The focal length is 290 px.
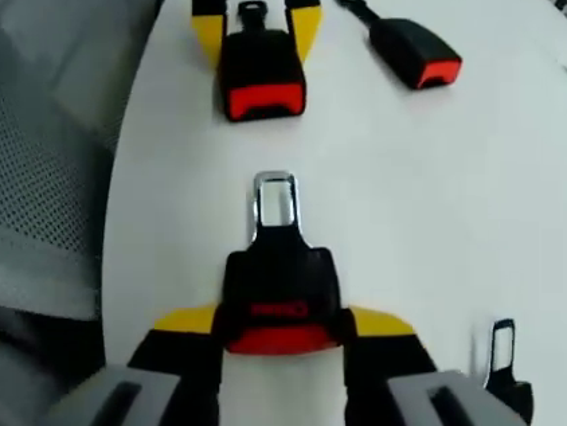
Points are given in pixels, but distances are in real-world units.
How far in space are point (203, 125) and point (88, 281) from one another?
0.396 feet

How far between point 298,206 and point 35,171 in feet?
0.516

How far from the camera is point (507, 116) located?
182 millimetres

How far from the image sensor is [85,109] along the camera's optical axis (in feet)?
0.563

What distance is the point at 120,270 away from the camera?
0.441 ft

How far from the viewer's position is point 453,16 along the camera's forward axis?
242 millimetres

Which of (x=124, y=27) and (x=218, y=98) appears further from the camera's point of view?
(x=124, y=27)

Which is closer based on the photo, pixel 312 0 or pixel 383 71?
pixel 312 0

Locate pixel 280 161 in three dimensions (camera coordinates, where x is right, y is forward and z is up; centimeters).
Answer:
(-0.2, 15.9, 2.9)

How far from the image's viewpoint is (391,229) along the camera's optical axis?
5.74 inches

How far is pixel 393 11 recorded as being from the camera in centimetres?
23.1

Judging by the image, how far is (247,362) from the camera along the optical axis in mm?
121

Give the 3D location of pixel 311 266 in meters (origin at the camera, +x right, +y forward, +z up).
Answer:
(0.012, 0.122, -0.023)

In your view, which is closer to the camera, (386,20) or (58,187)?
(58,187)

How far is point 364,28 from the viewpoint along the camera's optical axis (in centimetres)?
21.3

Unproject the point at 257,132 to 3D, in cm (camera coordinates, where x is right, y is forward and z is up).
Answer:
(-1.6, 16.7, 4.9)

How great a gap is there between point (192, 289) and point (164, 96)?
0.135 metres

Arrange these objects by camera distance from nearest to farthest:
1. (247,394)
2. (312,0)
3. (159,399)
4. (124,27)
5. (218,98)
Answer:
(159,399), (247,394), (312,0), (218,98), (124,27)

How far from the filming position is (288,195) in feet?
0.479

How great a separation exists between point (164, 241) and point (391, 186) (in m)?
0.129

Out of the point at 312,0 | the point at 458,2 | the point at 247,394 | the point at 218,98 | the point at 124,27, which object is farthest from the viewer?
the point at 458,2

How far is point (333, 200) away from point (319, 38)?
14.8cm

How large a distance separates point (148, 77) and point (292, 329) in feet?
0.667
